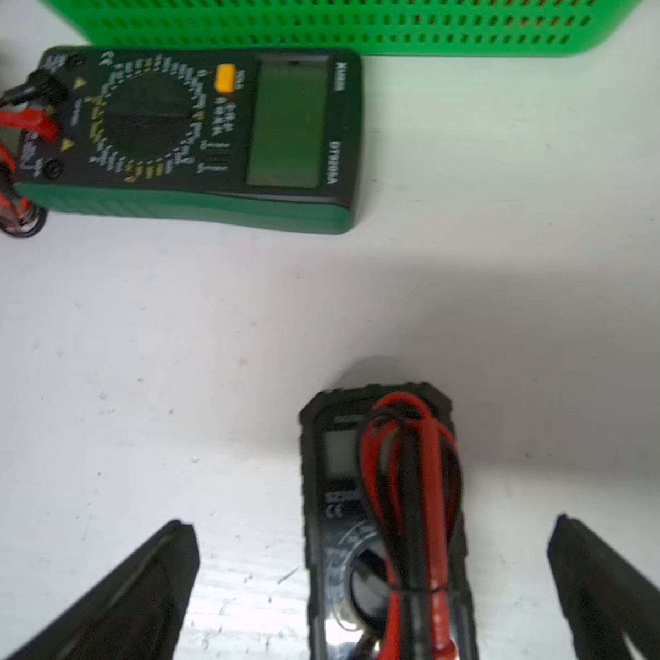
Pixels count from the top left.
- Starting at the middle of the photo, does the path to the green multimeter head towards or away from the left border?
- Towards
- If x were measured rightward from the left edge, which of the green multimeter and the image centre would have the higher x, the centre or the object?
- The centre
